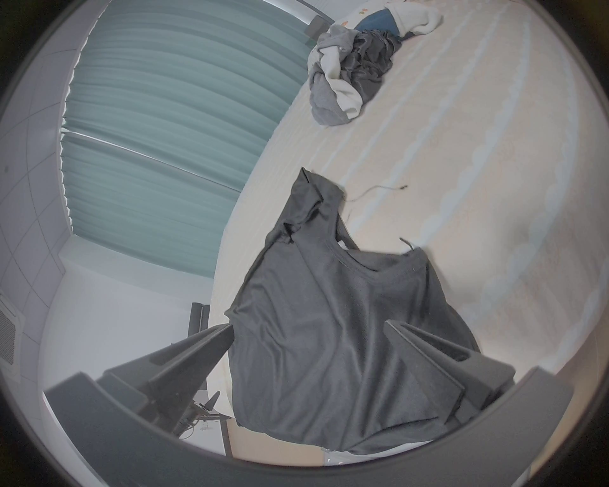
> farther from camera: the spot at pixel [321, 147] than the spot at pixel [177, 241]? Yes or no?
No
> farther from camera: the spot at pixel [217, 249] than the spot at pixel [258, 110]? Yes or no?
Yes
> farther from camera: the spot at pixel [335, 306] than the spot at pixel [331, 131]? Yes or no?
No
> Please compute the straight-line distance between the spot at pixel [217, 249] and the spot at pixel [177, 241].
55.4 centimetres
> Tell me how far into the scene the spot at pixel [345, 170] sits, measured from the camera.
24.9 centimetres
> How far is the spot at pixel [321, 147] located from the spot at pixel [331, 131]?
4.7 centimetres
